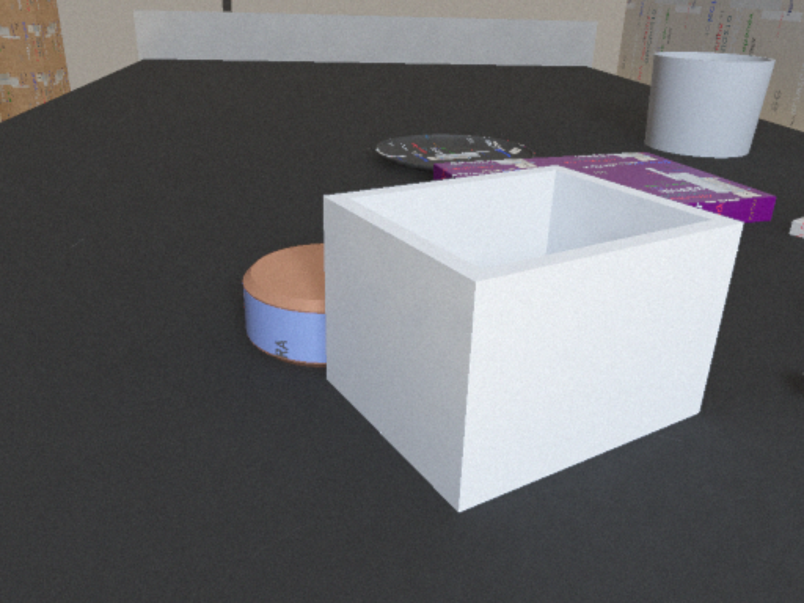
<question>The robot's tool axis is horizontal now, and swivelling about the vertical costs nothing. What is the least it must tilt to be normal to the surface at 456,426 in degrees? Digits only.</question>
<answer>0</answer>
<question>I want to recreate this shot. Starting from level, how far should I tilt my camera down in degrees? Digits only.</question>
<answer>24</answer>
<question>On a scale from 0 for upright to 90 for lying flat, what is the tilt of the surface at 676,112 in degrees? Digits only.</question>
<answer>3</answer>
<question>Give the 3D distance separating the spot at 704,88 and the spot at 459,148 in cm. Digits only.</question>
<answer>27.1</answer>
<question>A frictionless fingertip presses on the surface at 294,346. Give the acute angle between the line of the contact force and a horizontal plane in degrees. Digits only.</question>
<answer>0</answer>
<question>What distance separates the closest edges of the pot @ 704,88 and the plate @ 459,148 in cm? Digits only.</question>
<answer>17.7</answer>
